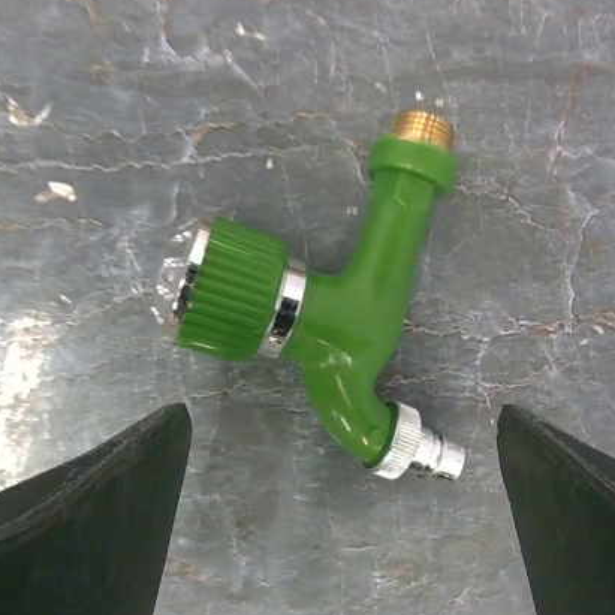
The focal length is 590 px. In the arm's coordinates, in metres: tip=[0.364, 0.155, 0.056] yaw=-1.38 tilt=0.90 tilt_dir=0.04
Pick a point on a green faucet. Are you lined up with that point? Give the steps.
Green faucet: at (235, 300)
Going straight down, the gripper lands at: (330, 411)
Gap right in the image ≈ -0.027 m
Gap up in the image ≈ 0.031 m
Image right, in the arm's axes = (cos(yaw), sin(yaw)) = (cos(-1.38), sin(-1.38)) = (0.190, -0.982)
Image up, in the arm's axes = (-sin(yaw), cos(yaw)) = (0.982, 0.190)
Move = gap right · image right + gap up · image up = -0.027 · (0.190, -0.982) + 0.031 · (0.982, 0.190) = (0.025, 0.032) m
Target = tip + move = (0.364, 0.155) + (0.025, 0.032) = (0.389, 0.187) m
Length of the move = √(0.025² + 0.032²) = 0.041 m
Lined up (within 0.02 m)? 0.041 ≥ 0.02, so no
